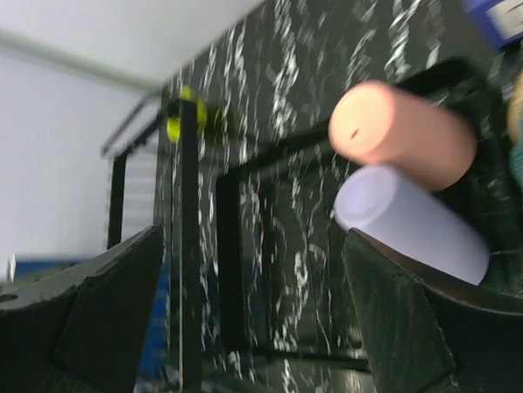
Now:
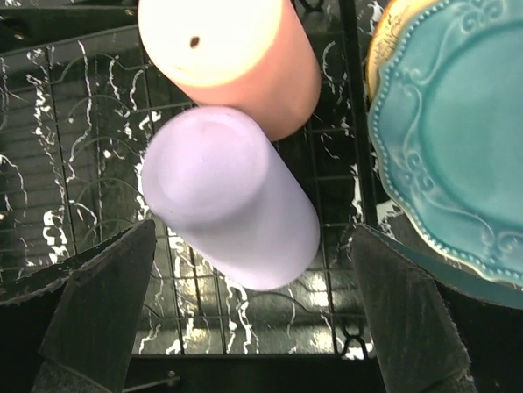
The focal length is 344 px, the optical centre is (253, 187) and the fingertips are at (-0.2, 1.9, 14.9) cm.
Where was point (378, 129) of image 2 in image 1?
[521, 165]
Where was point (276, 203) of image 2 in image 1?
[410, 213]
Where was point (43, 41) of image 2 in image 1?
[296, 151]
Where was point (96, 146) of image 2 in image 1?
[326, 210]
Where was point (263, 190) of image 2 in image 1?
[396, 203]
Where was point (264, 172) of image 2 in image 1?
[394, 193]
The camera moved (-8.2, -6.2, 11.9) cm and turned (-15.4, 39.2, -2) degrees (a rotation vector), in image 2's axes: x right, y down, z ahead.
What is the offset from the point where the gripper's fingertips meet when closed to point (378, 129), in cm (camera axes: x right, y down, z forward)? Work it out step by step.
In image 1: (521, 165)
Lens distortion: small
With the camera's turn undone = (521, 165) rotated by (15.4, -39.2, 2) degrees = (251, 85)
Shift in x = 251 − 378 = -127 px
Pixels from centre = 251 − 253 = -2 px
Depth = (focal length × move right − pixels from centre × move ahead) / shift = (344 × (-8.2) − (-2) × 11.9) / (-127) = (-2820.8 − (-23.8)) / (-127) = -2797 / (-127) = 22.0 cm
Right of the camera = (x − centre x) × depth / focal length = (378 − 253) × 22.0 / 344 = 8.0 cm
Down from the camera = (y − centre y) × depth / focal length = (129 − 187) × 22.0 / 344 = -3.7 cm
Offset = (right, down, depth) − fingertips = (8.0, -3.7, 22.0) − (-0.2, 1.9, 14.9) = (8.2, -5.6, 7.1) cm
Would closing now pinch that exact spot? no
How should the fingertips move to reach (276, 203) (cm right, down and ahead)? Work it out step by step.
In image 1: (410, 213)
Lens distortion: small
With the camera's turn undone = (410, 213) rotated by (15.4, -39.2, 2) degrees = (163, 118)
Shift in x = 163 − 276 = -113 px
Pixels from centre = 163 − 253 = -90 px
Depth = (focal length × move right − pixels from centre × move ahead) / shift = (344 × (-8.2) − (-90) × 11.9) / (-113) = (-2820.8 − (-1071)) / (-113) = -1749.8 / (-113) = 15.5 cm
Right of the camera = (x − centre x) × depth / focal length = (276 − 253) × 15.5 / 344 = 1.0 cm
Down from the camera = (y − centre y) × depth / focal length = (203 − 187) × 15.5 / 344 = 0.7 cm
Offset = (right, down, depth) − fingertips = (1.0, 0.7, 15.5) − (-0.2, 1.9, 14.9) = (1.2, -1.2, 0.6) cm
Would closing now pinch that exact spot? maybe
